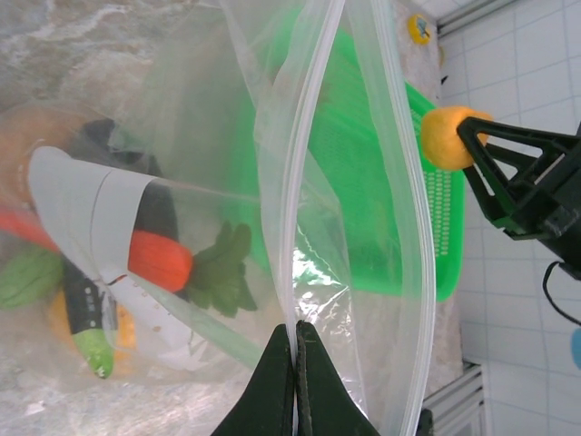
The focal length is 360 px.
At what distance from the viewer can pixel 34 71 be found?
0.919ft

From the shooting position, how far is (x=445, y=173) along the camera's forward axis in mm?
538

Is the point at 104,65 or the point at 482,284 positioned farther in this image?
the point at 482,284

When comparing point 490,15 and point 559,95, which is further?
point 490,15

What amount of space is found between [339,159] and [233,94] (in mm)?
176

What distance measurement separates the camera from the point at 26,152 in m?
0.27

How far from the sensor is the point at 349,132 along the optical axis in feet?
1.64

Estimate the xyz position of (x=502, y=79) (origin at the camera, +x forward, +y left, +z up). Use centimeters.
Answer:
(70.5, -42.6, 28.0)

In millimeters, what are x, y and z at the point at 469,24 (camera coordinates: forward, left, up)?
(744, -381, 413)

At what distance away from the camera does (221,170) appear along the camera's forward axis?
365 mm

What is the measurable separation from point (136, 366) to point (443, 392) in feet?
1.82

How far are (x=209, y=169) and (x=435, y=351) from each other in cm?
51.9

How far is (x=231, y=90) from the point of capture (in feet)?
1.26

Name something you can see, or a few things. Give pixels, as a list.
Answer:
- green cucumber (93, 352)
- orange carrot (159, 260)

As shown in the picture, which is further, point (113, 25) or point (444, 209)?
point (444, 209)

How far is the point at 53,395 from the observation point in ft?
0.89

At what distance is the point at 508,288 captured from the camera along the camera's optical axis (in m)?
0.70

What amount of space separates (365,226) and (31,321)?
1.284 feet
